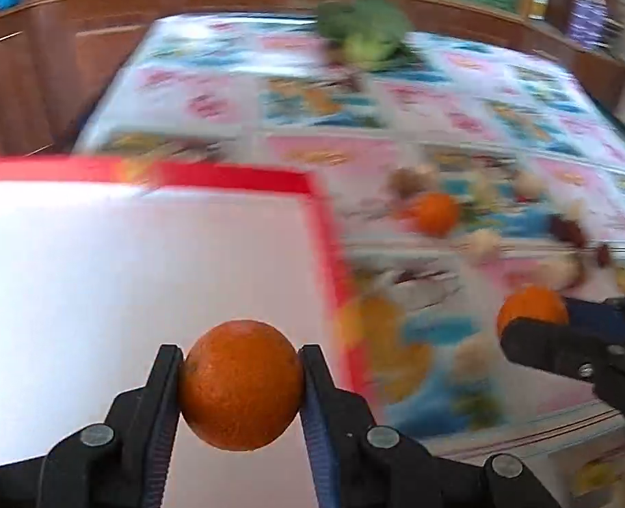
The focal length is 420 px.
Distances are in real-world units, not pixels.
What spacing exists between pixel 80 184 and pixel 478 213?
310mm

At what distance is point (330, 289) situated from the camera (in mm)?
239

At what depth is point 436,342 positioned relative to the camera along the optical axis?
23.8cm

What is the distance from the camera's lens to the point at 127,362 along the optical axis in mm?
188

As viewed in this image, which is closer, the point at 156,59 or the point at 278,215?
the point at 278,215

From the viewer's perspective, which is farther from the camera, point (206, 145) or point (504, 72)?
point (504, 72)

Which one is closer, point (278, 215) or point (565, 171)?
point (278, 215)

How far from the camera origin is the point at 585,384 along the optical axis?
0.740 feet

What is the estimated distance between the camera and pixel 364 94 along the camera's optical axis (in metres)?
0.463

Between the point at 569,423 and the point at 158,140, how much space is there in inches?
14.84

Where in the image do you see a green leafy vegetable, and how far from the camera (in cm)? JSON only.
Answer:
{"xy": [367, 30], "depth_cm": 48.3}

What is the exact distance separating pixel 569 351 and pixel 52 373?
8.94 inches

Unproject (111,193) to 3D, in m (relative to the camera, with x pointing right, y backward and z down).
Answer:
(-0.139, -0.268, -0.043)

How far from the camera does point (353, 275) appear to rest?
0.266m

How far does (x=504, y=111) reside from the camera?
506 millimetres

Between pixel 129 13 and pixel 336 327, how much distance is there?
1330 millimetres

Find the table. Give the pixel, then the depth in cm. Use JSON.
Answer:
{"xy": [481, 123], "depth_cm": 46.0}

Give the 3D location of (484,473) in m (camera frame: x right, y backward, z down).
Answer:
(0.036, -0.071, 0.043)

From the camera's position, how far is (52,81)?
119.7 centimetres
